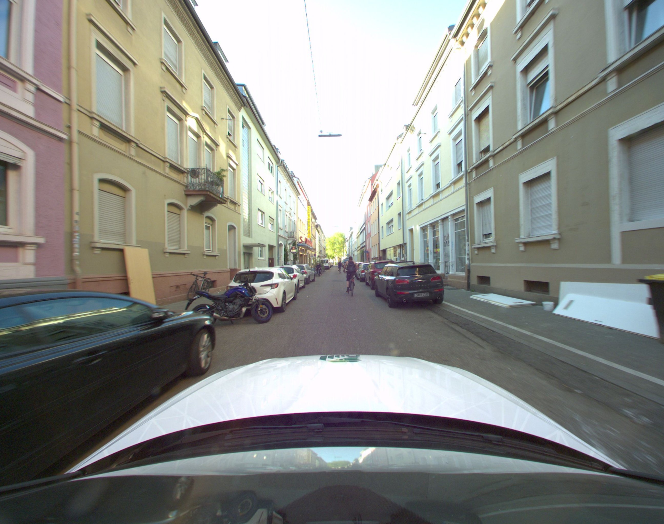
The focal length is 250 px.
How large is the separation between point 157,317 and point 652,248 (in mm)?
8049

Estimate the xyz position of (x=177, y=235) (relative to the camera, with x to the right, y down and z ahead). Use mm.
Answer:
(-6331, -1005, 9911)

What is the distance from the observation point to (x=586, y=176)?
570 cm

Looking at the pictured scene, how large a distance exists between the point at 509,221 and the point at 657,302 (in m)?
4.92

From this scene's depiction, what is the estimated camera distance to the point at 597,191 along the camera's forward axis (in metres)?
5.46

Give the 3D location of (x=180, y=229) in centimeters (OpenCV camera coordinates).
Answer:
(-631, -124, 1006)

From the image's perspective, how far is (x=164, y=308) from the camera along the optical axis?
2832 millimetres

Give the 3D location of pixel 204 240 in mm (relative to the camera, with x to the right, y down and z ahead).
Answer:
(-6147, -927, 11573)

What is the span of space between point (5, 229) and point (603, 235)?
12.1m

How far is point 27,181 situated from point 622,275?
39.4ft

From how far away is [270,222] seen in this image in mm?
23507

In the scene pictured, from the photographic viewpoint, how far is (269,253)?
25.6 metres

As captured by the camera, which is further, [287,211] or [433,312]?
[287,211]

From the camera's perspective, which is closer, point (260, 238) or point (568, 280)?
point (568, 280)

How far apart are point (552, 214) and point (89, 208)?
1191 cm

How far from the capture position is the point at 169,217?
9502 mm

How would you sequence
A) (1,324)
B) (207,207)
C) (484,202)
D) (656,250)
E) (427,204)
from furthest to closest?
(427,204), (207,207), (484,202), (656,250), (1,324)

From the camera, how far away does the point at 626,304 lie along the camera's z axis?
4.73 meters

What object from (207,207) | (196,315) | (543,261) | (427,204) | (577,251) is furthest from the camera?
(427,204)

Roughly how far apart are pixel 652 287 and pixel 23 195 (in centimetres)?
1139

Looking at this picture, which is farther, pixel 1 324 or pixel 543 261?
pixel 543 261

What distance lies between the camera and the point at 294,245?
34.9 metres

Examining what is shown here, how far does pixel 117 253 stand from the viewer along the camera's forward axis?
6975 millimetres
